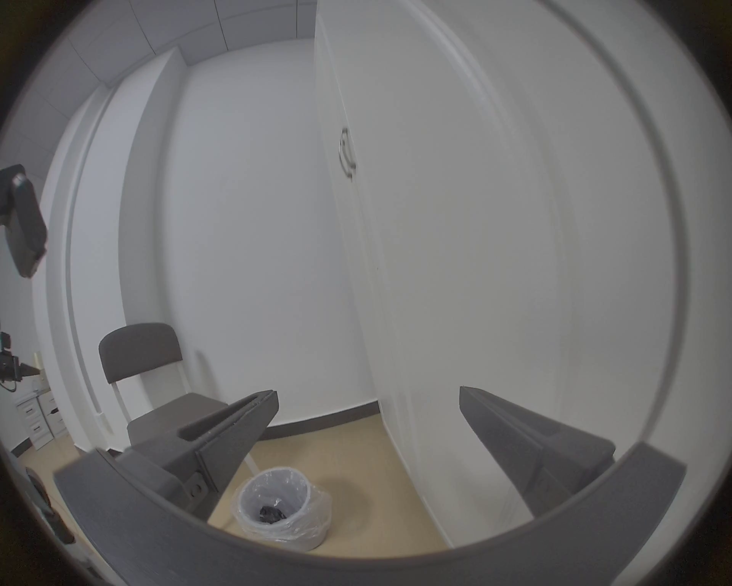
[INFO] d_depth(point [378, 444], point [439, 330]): 59 cm
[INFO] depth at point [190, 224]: 80 cm
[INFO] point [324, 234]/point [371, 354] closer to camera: point [371, 354]
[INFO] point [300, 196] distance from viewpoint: 92 cm
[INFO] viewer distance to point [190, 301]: 82 cm
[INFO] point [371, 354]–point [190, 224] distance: 114 cm
